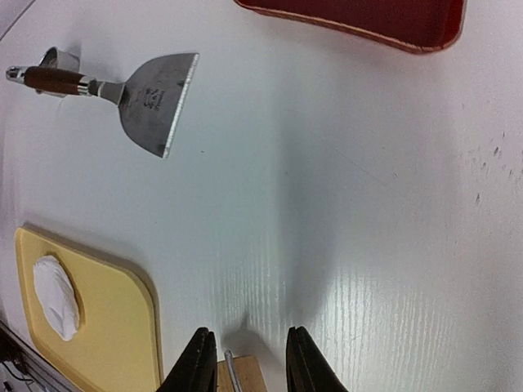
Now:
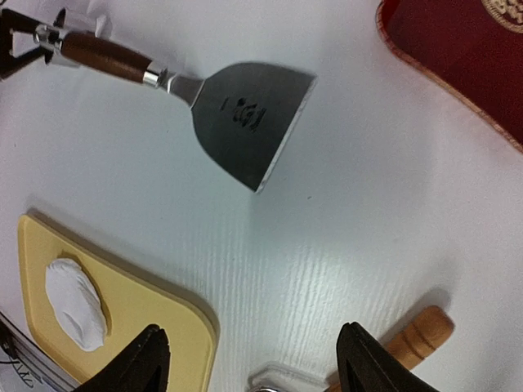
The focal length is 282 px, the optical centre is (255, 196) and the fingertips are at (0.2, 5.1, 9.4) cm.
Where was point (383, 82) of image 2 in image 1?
[251, 38]
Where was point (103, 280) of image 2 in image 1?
[74, 268]
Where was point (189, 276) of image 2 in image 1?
[131, 248]
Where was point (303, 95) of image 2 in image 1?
[188, 70]
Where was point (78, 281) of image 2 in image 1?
[55, 273]
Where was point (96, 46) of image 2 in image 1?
[46, 74]
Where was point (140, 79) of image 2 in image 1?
[77, 92]
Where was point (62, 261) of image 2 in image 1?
[44, 258]
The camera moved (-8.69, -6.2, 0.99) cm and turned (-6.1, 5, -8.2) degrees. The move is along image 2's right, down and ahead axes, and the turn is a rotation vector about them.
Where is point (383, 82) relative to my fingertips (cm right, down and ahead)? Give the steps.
In image 1: (251, 38)
Lens distortion: too large to triangulate
Estimated depth ~ 16.5 cm
Right of the camera ~ 8.6 cm
Down from the camera ~ -7.6 cm
From the fingertips = (right, down, depth) - fingertips = (8.6, -7.6, 16.5) - (0.2, 5.1, 9.4) = (8.4, -12.7, 7.1) cm
Between the fingers? no
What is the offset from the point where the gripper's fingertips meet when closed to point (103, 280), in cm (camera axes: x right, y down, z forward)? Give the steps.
In image 1: (74, 268)
Lens distortion: too large to triangulate
Estimated depth ~ 25.0 cm
Right of the camera ~ -15.5 cm
Down from the camera ~ 8.5 cm
From the fingertips = (right, down, depth) - fingertips = (-15.5, 8.5, 25.0) - (0.2, 5.1, 9.4) = (-15.7, 3.4, 15.6) cm
Between the fingers? no
